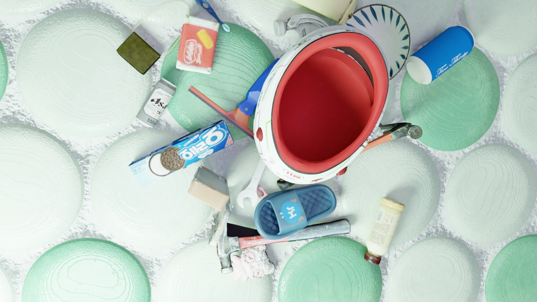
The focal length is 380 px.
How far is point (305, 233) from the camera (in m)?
0.884
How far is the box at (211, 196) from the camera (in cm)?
78.6
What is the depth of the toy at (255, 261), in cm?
90.9
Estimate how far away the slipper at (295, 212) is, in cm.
88.0
